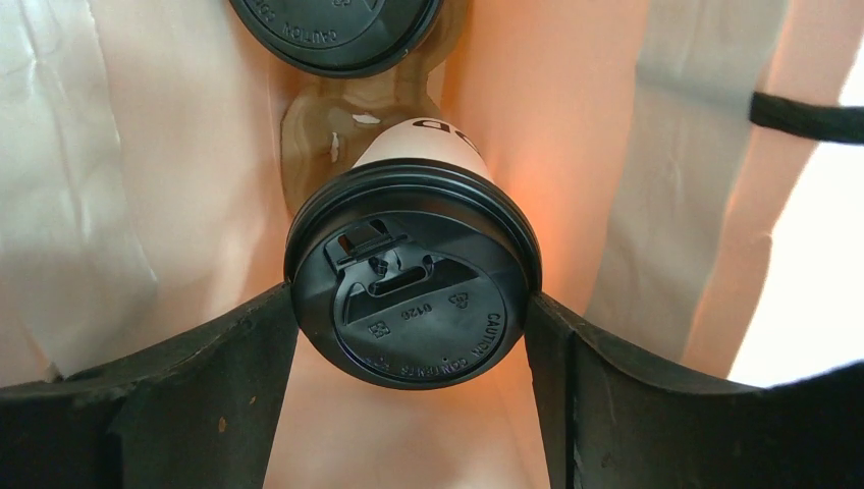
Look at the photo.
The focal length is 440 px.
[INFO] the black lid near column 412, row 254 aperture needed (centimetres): 8.2
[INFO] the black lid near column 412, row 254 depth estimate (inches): 5.1
